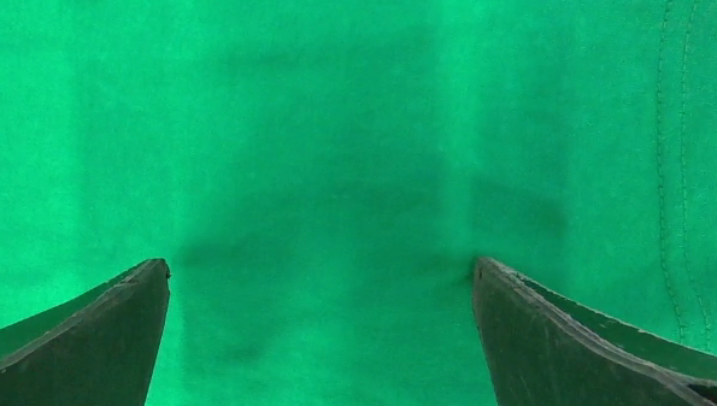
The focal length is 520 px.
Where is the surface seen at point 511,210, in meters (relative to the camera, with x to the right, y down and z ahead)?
(0.050, 0.002, 0.174)

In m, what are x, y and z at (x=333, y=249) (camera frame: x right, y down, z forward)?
(-0.009, 0.016, 0.177)

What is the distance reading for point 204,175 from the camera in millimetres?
177

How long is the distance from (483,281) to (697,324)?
81 mm

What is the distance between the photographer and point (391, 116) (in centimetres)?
17.6

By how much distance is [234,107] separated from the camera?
0.579 ft

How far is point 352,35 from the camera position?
17.6 cm

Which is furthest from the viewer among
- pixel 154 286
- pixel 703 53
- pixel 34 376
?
pixel 703 53

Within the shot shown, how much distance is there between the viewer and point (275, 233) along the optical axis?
0.581ft

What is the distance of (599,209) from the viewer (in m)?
0.173

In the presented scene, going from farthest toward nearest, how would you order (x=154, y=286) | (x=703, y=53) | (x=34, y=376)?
(x=703, y=53)
(x=154, y=286)
(x=34, y=376)

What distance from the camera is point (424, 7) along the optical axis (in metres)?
0.176

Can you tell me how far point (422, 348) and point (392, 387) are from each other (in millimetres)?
17

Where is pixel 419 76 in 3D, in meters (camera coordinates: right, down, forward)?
(0.020, -0.042, 0.176)

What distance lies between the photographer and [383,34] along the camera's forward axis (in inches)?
6.93

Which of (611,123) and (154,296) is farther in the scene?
(611,123)

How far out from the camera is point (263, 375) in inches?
7.03

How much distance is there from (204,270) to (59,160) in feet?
0.219

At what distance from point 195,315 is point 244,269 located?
0.024 meters

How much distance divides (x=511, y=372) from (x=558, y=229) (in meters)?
0.068

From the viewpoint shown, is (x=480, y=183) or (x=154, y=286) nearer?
(x=154, y=286)

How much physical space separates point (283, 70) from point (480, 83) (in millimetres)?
66
